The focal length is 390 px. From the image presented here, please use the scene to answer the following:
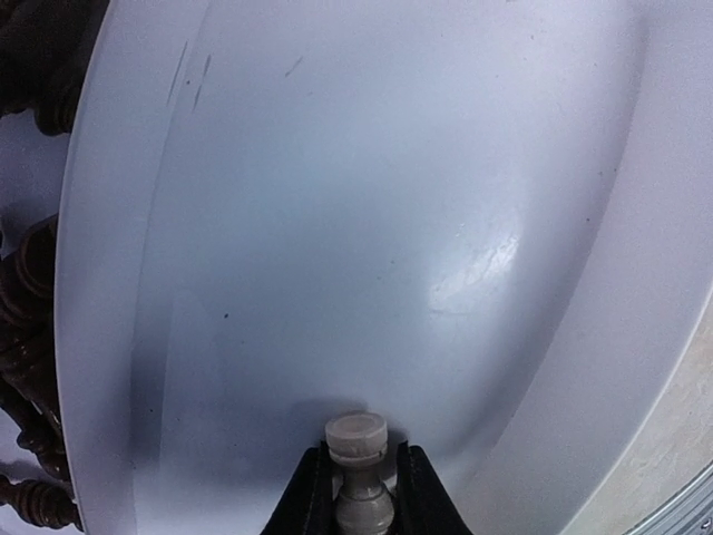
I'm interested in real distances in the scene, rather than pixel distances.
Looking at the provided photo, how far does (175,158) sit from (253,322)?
0.04 metres

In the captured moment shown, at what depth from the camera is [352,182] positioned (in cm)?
7.5

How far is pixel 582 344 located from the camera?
81 mm

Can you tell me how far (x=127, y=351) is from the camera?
0.257 feet

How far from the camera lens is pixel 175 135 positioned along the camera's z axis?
2.70 inches

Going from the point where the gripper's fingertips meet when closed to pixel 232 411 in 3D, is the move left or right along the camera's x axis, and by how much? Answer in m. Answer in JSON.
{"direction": "left", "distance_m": 0.032}

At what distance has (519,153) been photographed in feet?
0.25

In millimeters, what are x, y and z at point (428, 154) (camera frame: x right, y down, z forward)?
(14, -22, 75)

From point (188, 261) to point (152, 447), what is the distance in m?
0.06

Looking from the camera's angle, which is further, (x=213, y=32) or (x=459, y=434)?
(x=459, y=434)

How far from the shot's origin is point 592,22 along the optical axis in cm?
6.8

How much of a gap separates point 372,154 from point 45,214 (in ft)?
0.24

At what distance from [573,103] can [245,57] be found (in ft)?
0.23

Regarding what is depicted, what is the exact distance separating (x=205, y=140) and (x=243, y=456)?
0.08 metres

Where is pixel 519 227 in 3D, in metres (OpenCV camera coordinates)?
(0.035, -0.009, 0.081)

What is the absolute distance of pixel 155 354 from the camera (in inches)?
3.20

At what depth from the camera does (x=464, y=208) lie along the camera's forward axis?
0.08 meters

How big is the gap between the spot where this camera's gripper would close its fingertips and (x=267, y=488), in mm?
29

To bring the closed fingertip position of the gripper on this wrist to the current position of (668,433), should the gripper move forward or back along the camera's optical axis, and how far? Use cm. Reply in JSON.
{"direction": "forward", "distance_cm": 2.0}

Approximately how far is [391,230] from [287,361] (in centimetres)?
3.7

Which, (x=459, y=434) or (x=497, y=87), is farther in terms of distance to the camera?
(x=459, y=434)

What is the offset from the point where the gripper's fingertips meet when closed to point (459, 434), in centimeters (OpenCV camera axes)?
(2.6, -0.7, 0.2)

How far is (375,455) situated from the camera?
84 mm

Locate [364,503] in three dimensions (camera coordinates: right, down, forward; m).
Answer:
(0.002, 0.055, 0.081)
